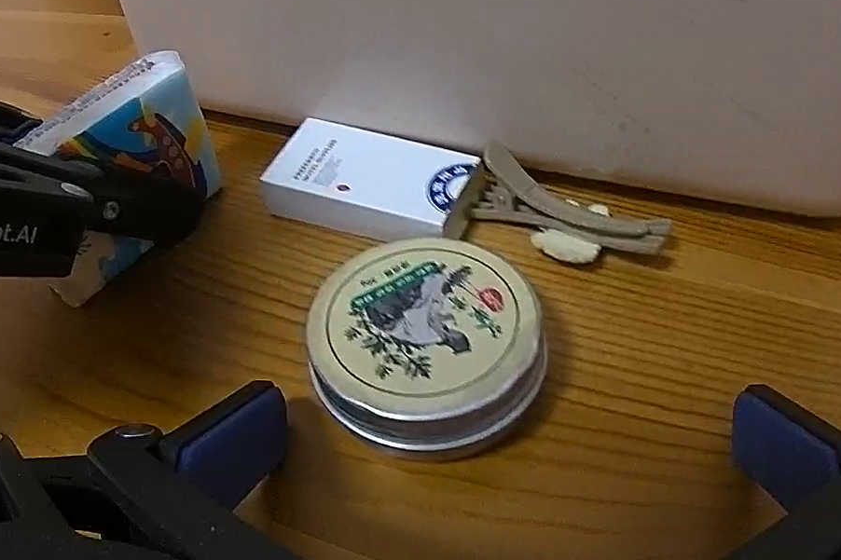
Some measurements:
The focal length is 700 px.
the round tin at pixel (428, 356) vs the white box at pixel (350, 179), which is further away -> the white box
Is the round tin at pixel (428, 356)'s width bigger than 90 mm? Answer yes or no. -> no
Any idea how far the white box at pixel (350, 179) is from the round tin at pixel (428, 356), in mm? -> 72 mm
